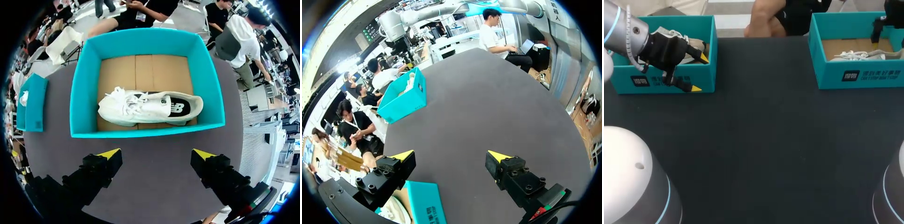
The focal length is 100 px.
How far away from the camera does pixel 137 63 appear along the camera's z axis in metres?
0.329

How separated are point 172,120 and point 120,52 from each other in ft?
1.010

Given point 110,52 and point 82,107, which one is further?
point 110,52

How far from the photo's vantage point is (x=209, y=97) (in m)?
0.259

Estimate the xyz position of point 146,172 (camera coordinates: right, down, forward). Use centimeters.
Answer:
(-3.8, 20.5, 30.3)

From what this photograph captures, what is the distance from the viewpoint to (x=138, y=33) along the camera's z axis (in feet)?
0.722

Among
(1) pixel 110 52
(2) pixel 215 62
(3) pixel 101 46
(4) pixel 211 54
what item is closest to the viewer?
(3) pixel 101 46

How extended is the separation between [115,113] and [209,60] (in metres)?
0.297

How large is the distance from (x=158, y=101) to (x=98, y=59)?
0.297 meters

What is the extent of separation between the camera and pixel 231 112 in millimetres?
369

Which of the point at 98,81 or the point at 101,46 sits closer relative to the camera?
the point at 101,46

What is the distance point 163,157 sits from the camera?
12.42 inches

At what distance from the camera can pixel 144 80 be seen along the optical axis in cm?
32.8

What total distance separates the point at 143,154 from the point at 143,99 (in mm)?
185

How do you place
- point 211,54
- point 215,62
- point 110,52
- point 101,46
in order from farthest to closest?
1. point 211,54
2. point 215,62
3. point 110,52
4. point 101,46

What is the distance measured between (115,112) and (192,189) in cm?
42.6

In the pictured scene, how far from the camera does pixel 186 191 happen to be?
31.0 centimetres

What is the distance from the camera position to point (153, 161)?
1.018 ft

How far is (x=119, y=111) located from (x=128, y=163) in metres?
0.187

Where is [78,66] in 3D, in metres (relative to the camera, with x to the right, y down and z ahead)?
(-0.204, -0.125, 0.173)

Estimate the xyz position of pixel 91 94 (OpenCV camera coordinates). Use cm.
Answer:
(-20.8, -6.5, 26.0)

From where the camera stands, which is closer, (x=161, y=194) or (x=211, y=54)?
(x=161, y=194)

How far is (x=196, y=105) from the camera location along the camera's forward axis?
0.755 ft
